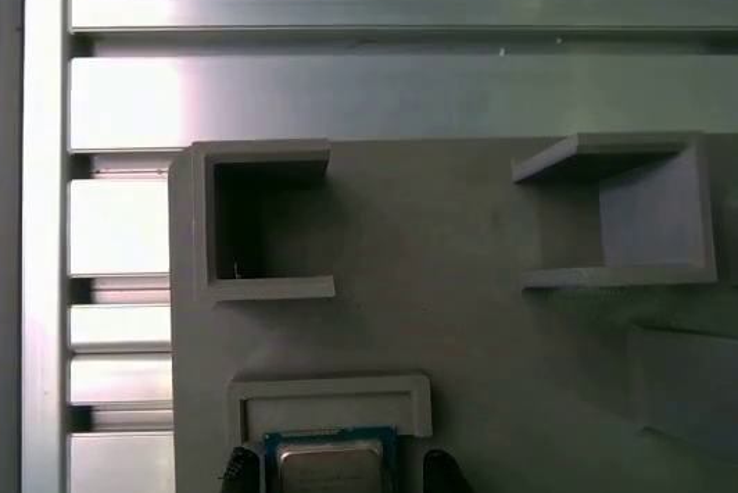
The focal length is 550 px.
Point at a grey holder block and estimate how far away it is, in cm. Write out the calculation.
Pixel: (623, 197)
Edges: (540, 212), (709, 207)
Apparent span = √((709 - 540)² + (212 - 207)²) = 169 px
Actual span ≈ 4.7 cm
Depth = focal length · actual span / apparent span = 550 · 4.7 / 169 = 15.3 cm
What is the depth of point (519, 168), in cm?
16.7
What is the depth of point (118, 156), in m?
0.177
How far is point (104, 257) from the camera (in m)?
0.174
